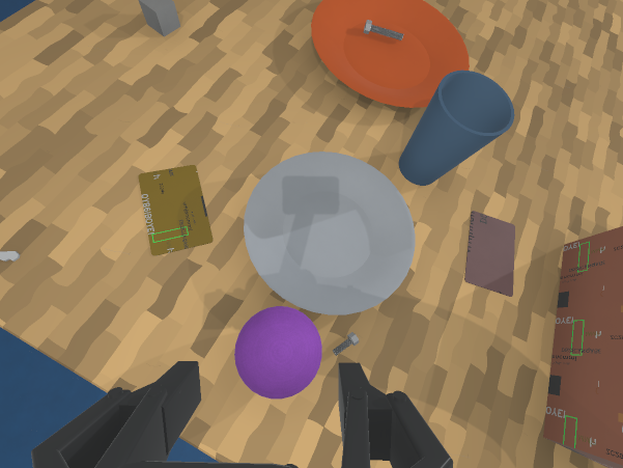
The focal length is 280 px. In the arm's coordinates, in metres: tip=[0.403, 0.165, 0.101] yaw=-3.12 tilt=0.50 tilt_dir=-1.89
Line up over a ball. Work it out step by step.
Ball: at (278, 352)
Going straight down, the gripper lands at: (267, 370)
Gap right in the picture ~ 0.006 m
Gap up in the picture ~ 0.011 m
Picture right, in the arm's axes = (cos(yaw), sin(yaw)) = (cos(-3.12), sin(-3.12)) = (-1.000, -0.022)
Picture up, in the arm's axes = (-sin(yaw), cos(yaw)) = (0.022, -1.000)
Move = gap right * picture right + gap up * picture up = 0.006 * (-1.000, -0.022) + 0.011 * (0.022, -1.000) = (-0.006, -0.011) m
Target = tip + move = (0.403, 0.165) + (-0.006, -0.011) = (0.397, 0.154) m
Length of the move = sqrt((-0.006)**2 + (-0.011)**2) = 0.013 m
Lined up before moving (within 0.02 m)? 0.013 < 0.02, so yes
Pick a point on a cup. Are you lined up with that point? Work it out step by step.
Cup: at (448, 136)
Going straight down, the gripper lands at: (267, 370)
Gap right in the picture ~ 0.142 m
Gap up in the picture ~ 0.184 m
Picture right, in the arm's axes = (cos(yaw), sin(yaw)) = (cos(-3.12), sin(-3.12)) = (-1.000, -0.022)
Picture up, in the arm's axes = (-sin(yaw), cos(yaw)) = (0.022, -1.000)
Move = gap right * picture right + gap up * picture up = 0.142 * (-1.000, -0.022) + 0.184 * (0.022, -1.000) = (-0.138, -0.187) m
Target = tip + move = (0.403, 0.165) + (-0.138, -0.187) = (0.265, -0.022) m
Length of the move = sqrt((-0.138)**2 + (-0.187)**2) = 0.232 m
Lined up (within 0.02 m)? 0.232 >= 0.02, so no
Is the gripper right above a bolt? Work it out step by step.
Bolt: at (346, 343)
Going straight down, the gripper lands at: (267, 370)
Gap right in the picture ~ 0.067 m
Gap up in the picture ~ 0.016 m
Picture right, in the arm's axes = (cos(yaw), sin(yaw)) = (cos(-3.12), sin(-3.12)) = (-1.000, -0.022)
Picture up, in the arm's axes = (-sin(yaw), cos(yaw)) = (0.022, -1.000)
Move = gap right * picture right + gap up * picture up = 0.067 * (-1.000, -0.022) + 0.016 * (0.022, -1.000) = (-0.067, -0.017) m
Target = tip + move = (0.403, 0.165) + (-0.067, -0.017) = (0.336, 0.148) m
Length of the move = sqrt((-0.067)**2 + (-0.017)**2) = 0.069 m
Lined up (within 0.02 m)? 0.069 >= 0.02, so no
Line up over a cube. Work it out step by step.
Cube: at (161, 16)
Going straight down, the gripper lands at: (267, 370)
Gap right in the picture ~ -0.136 m
Gap up in the picture ~ 0.358 m
Picture right, in the arm's axes = (cos(yaw), sin(yaw)) = (cos(-3.12), sin(-3.12)) = (-1.000, -0.022)
Picture up, in the arm's axes = (-sin(yaw), cos(yaw)) = (0.022, -1.000)
Move = gap right * picture right + gap up * picture up = -0.136 * (-1.000, -0.022) + 0.358 * (0.022, -1.000) = (0.144, -0.355) m
Target = tip + move = (0.403, 0.165) + (0.144, -0.355) = (0.547, -0.190) m
Length of the move = sqrt(0.144**2 + (-0.355)**2) = 0.383 m
Lined up before moving (within 0.02 m)? 0.383 >= 0.02, so no
